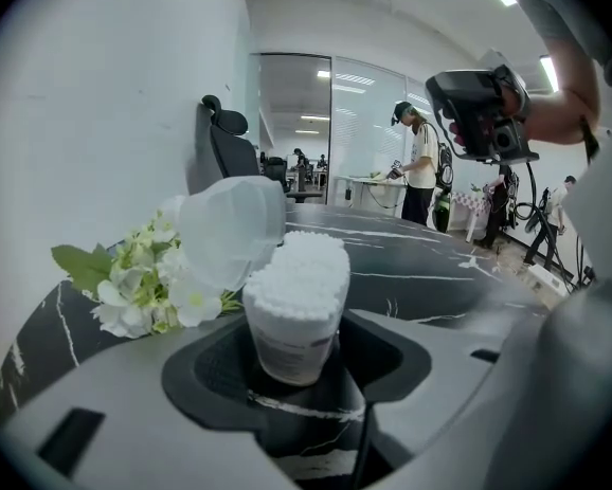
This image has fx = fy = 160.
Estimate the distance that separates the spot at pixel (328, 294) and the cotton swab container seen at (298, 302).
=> 0.5 in
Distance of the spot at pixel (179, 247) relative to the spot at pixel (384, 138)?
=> 100.6 in
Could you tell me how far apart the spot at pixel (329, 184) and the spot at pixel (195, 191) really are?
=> 68.4 in
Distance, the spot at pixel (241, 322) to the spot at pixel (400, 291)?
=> 6.7 in
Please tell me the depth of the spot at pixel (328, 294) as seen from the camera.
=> 2.4 in
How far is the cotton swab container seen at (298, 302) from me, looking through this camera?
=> 2.3 in
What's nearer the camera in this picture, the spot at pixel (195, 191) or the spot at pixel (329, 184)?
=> the spot at pixel (195, 191)
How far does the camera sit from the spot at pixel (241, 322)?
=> 2.7 in
